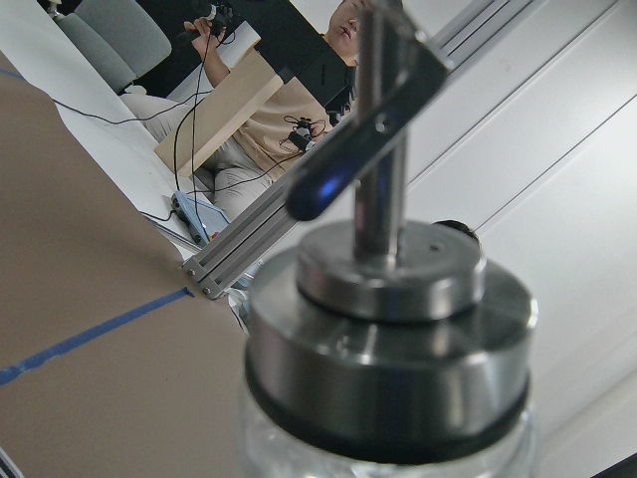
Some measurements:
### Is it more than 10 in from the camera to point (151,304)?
Yes

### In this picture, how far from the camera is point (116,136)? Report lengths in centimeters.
111.6 cm

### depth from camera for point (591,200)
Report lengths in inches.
93.7 in

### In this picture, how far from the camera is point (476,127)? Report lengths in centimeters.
240.6 cm

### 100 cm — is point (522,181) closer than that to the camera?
No

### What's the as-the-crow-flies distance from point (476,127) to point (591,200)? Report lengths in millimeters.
704 mm

